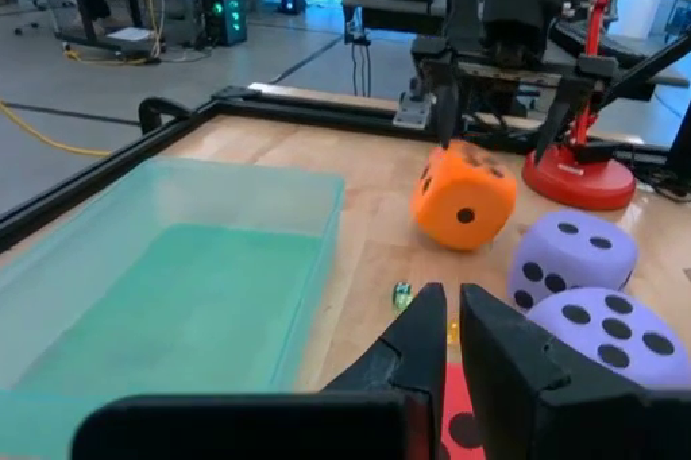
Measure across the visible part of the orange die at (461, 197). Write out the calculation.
Physical size ≈ 8.5 cm
Opposite edges: (433, 239), (483, 167)
Size in the image = √((483 − 433)² + (239 − 167)²) = 88 px
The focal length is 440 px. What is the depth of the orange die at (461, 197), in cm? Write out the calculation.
Distance from the camera = focal length × physical size ÷ size in the image = 440 × 8.5 ÷ 88 = 42.5 cm
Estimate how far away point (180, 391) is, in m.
0.282
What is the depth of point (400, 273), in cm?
40.6
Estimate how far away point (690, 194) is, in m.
0.598
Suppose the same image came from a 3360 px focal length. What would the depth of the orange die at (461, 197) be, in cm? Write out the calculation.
Distance from the camera = focal length × physical size ÷ size in the image = 3360 × 8.5 ÷ 88 = 324.5 cm
